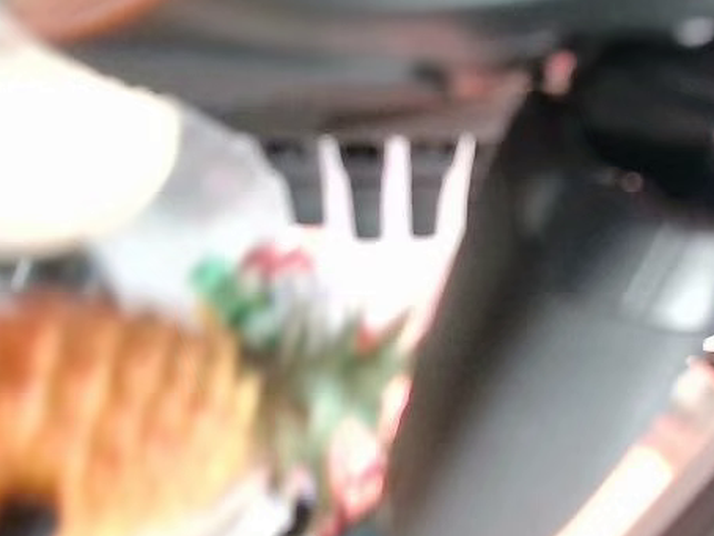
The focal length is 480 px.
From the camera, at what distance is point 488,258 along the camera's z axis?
0.211ft

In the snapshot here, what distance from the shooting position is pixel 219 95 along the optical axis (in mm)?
64

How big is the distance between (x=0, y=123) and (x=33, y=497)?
297 millimetres

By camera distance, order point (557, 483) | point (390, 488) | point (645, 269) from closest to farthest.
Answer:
1. point (645, 269)
2. point (557, 483)
3. point (390, 488)

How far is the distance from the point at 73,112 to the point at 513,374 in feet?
1.388

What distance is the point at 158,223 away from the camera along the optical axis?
564 mm

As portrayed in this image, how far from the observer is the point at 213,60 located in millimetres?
56

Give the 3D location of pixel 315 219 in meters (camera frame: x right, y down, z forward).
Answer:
(-0.013, -0.016, 0.157)

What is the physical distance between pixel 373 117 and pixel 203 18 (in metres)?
0.030

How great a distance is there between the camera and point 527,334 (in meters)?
0.060

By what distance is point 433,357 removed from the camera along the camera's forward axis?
0.079 m

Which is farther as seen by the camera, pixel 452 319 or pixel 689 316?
pixel 452 319

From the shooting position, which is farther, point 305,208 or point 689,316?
point 305,208

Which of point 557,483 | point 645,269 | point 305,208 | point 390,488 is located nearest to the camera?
point 645,269

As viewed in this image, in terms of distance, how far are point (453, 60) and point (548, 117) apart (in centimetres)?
1.3

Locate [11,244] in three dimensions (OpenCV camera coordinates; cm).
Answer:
(-30.6, -2.0, 45.5)

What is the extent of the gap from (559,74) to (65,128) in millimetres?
426

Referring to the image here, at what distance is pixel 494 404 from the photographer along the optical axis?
2.65 inches

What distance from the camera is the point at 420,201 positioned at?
0.137m

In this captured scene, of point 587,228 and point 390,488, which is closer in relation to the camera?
point 587,228

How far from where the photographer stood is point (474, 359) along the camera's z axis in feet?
0.224

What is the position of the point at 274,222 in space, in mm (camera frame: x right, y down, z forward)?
(-121, -67, 722)
